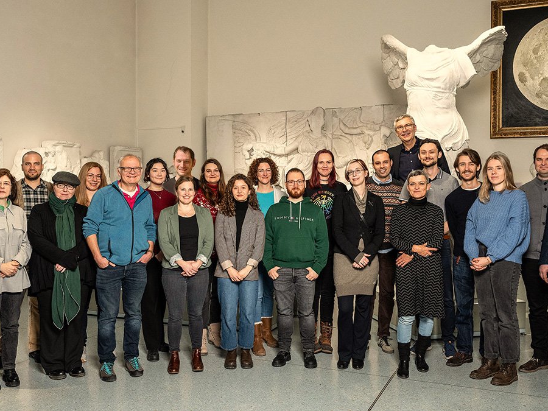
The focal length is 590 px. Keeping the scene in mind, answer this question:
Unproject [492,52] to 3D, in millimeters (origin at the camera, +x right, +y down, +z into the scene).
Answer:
(2871, -2018, 7652)

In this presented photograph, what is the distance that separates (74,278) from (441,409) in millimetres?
2597

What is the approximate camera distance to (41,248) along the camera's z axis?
4080 millimetres

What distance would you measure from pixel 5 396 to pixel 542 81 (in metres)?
8.16

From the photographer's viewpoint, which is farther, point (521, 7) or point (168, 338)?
point (521, 7)

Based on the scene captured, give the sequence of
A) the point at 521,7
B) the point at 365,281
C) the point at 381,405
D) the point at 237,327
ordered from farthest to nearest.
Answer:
1. the point at 521,7
2. the point at 237,327
3. the point at 365,281
4. the point at 381,405

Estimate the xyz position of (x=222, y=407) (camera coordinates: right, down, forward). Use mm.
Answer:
(-318, 1248, 3649)

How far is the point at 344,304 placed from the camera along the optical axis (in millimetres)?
4316

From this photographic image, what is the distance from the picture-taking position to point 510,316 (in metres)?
4.00

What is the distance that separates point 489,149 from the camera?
9.18 metres

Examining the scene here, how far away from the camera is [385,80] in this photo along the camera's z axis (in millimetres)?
9742

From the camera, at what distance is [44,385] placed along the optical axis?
409 centimetres

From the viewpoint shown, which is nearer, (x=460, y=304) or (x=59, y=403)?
(x=59, y=403)

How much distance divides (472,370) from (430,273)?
81 cm

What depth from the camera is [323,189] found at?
4.80 metres

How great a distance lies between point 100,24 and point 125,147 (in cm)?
212

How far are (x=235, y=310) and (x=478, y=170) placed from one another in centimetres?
211

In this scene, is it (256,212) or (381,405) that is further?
(256,212)

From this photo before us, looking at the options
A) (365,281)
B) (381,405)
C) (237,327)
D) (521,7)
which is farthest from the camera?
(521,7)

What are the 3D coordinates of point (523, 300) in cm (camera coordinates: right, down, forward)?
(236, 90, 548)

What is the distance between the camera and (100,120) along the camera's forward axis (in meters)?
10.2

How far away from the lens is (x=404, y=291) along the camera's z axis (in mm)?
4230

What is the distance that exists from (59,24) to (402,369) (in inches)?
305
